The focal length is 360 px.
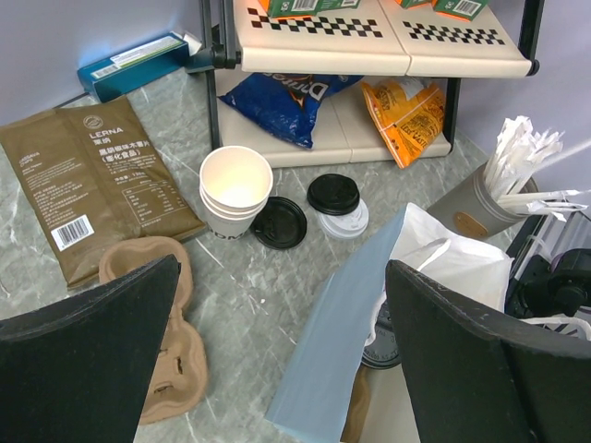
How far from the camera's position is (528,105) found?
0.724m

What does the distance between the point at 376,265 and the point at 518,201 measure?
0.988 ft

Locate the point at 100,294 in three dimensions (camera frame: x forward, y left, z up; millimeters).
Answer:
(100, 54, -20)

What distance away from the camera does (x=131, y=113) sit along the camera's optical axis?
59.4 centimetres

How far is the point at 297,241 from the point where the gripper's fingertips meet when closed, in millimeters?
426

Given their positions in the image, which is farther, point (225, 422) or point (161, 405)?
point (225, 422)

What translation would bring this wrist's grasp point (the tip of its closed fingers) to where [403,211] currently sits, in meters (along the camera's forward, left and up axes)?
(0.187, -0.107, 0.029)

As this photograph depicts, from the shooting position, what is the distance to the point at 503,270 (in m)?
0.333

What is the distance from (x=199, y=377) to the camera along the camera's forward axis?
0.412m

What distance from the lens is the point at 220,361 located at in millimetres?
483

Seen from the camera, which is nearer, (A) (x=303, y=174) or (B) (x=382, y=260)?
(B) (x=382, y=260)

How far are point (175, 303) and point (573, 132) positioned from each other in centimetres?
78.8

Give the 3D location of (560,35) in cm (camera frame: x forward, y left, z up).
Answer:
(62.5, -46.6, 32.9)

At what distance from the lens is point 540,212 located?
1.600ft

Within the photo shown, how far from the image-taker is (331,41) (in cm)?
45.9

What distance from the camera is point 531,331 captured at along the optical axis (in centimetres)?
7.9

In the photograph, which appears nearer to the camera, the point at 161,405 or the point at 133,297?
the point at 133,297

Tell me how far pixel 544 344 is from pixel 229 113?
610mm

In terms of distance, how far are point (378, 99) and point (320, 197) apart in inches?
8.58

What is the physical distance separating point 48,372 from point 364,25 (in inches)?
21.24

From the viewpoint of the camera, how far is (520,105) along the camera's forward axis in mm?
735

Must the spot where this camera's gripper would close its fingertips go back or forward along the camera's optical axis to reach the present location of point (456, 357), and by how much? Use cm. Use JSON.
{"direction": "back", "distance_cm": 6.5}

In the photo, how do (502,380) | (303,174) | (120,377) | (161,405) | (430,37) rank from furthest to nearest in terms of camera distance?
(303,174) > (430,37) > (161,405) > (120,377) > (502,380)

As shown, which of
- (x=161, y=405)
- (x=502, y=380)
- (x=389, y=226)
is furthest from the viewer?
(x=161, y=405)

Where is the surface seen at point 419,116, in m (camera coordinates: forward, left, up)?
(0.701, -0.244, 0.209)

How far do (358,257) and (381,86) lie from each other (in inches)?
15.78

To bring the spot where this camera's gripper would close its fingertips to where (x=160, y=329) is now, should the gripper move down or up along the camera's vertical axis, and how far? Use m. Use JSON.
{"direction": "down", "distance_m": 0.021}
